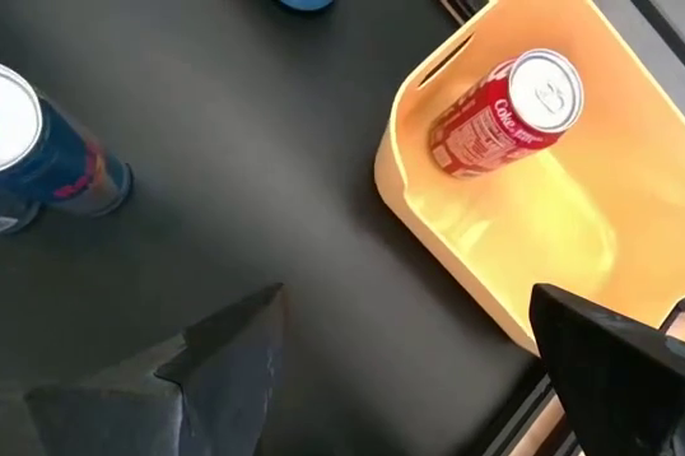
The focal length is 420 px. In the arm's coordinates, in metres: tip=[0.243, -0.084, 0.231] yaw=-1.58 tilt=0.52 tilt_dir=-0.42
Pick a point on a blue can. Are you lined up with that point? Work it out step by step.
Blue can: at (26, 152)
Going straight down, the gripper lands at: (317, 285)
Error right in the image ≈ -0.145 m
Error up in the image ≈ 0.061 m
Image right, in the arm's axes = (cos(yaw), sin(yaw)) = (cos(-1.58), sin(-1.58)) = (-0.009, -1.000)
Image up, in the arm's axes = (-sin(yaw), cos(yaw)) = (1.000, -0.009)
Move = error right × image right + error up × image up = -0.145 × (-0.009, -1.000) + 0.061 × (1.000, -0.009) = (0.062, 0.144) m
Target = tip + move = (0.243, -0.084) + (0.062, 0.144) = (0.305, 0.060) m
Distance to move = √(0.062² + 0.144²) = 0.157 m
Lined up (within 0.02 m)? 0.157 ≥ 0.02, so no
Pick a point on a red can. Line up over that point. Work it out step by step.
Red can: at (507, 120)
Going straight down, the gripper lands at: (317, 285)
Error right in the image ≈ 0.105 m
Error up in the image ≈ 0.106 m
Image right, in the arm's axes = (cos(yaw), sin(yaw)) = (cos(-1.58), sin(-1.58)) = (-0.009, -1.000)
Image up, in the arm's axes = (-sin(yaw), cos(yaw)) = (1.000, -0.009)
Move = error right × image right + error up × image up = 0.105 × (-0.009, -1.000) + 0.106 × (1.000, -0.009) = (0.105, -0.106) m
Target = tip + move = (0.243, -0.084) + (0.105, -0.106) = (0.348, -0.190) m
Distance to move = √(0.105² + (-0.106)²) = 0.149 m
Lined up before the move (within 0.02 m)? 0.149 ≥ 0.02, so no
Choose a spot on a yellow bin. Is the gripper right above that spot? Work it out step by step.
Yellow bin: at (616, 218)
Going straight down, the gripper lands at: (317, 285)
Error right in the image ≈ 0.275 m
Error up in the image ≈ 0.064 m
Image right, in the arm's axes = (cos(yaw), sin(yaw)) = (cos(-1.58), sin(-1.58)) = (-0.009, -1.000)
Image up, in the arm's axes = (-sin(yaw), cos(yaw)) = (1.000, -0.009)
Move = error right × image right + error up × image up = 0.275 × (-0.009, -1.000) + 0.064 × (1.000, -0.009) = (0.062, -0.276) m
Target = tip + move = (0.243, -0.084) + (0.062, -0.276) = (0.305, -0.360) m
Distance to move = √(0.062² + (-0.276)²) = 0.283 m
Lined up (within 0.02 m)? 0.283 ≥ 0.02, so no
